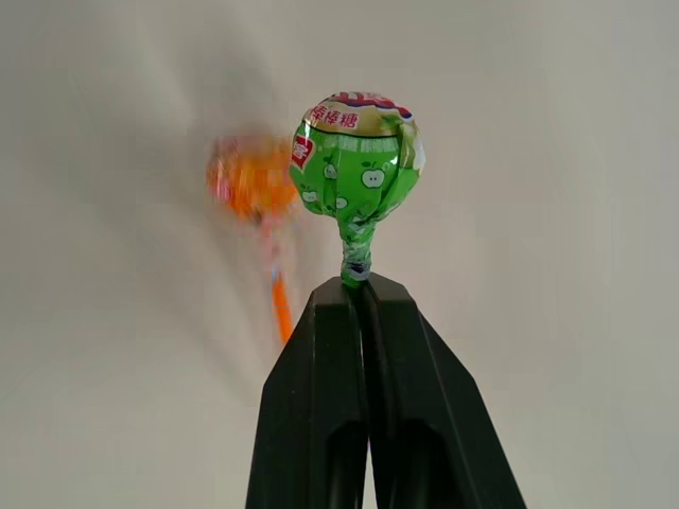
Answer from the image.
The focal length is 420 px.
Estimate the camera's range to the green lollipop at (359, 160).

About 8.0 cm

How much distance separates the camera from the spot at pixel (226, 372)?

About 13.6 cm

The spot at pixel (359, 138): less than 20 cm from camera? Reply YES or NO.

YES

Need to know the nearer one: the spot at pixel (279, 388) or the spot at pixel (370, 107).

The spot at pixel (279, 388)

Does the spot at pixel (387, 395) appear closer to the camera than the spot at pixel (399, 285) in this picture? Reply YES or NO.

YES

